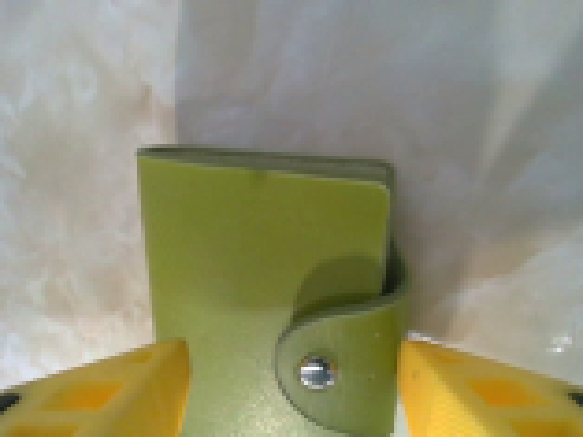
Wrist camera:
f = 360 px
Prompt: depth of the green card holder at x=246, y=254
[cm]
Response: 9.4 centimeters.

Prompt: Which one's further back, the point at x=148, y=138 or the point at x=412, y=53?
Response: The point at x=148, y=138.

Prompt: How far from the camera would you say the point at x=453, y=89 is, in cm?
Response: 8.2 centimeters.

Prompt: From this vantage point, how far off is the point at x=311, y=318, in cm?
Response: 9.0 centimeters.

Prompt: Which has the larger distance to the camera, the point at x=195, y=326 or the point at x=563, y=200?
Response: The point at x=195, y=326.

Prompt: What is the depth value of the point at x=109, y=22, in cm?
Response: 11.7 centimeters.

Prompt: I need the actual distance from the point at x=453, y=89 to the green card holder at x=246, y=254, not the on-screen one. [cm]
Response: 6.4 centimeters.

